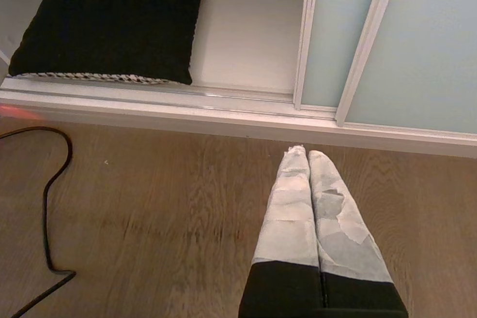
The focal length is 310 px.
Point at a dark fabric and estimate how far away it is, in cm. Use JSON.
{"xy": [100, 37], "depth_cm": 75.2}
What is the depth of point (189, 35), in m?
0.773
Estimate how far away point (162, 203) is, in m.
0.738
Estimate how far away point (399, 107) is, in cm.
70.4
